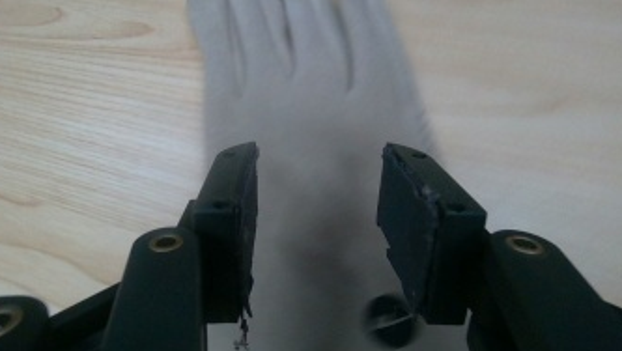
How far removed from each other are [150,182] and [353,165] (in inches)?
3.03

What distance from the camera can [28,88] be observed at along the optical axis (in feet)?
0.558

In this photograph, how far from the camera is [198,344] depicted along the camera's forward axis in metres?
0.051

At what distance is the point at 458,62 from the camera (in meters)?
0.175

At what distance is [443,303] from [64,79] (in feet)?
0.583

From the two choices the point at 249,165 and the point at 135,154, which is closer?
the point at 249,165

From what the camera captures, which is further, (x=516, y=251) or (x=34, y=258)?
(x=34, y=258)

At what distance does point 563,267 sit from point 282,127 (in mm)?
110

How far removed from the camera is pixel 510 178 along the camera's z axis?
15.1 cm

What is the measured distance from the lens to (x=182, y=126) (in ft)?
0.528

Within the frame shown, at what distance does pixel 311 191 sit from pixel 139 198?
64 mm

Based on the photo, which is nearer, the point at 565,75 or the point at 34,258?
the point at 34,258

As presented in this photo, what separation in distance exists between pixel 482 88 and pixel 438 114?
0.024 metres

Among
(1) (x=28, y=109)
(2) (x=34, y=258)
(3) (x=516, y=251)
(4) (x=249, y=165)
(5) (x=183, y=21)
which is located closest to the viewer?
(3) (x=516, y=251)

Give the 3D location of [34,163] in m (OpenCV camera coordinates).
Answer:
(-0.111, -0.005, 0.153)

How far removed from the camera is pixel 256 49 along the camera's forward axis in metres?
0.179

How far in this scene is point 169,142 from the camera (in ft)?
0.518

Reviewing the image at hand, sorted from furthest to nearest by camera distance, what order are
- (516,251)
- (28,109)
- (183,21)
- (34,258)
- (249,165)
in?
1. (183,21)
2. (28,109)
3. (34,258)
4. (249,165)
5. (516,251)

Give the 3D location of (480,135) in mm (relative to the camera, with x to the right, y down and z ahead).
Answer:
(64, -15, 159)

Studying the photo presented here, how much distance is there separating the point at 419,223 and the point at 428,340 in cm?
5.8

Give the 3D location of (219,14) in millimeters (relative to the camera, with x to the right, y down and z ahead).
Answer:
(-44, -78, 189)

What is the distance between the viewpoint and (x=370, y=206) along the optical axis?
145 millimetres

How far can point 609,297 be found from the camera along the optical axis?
0.133 meters
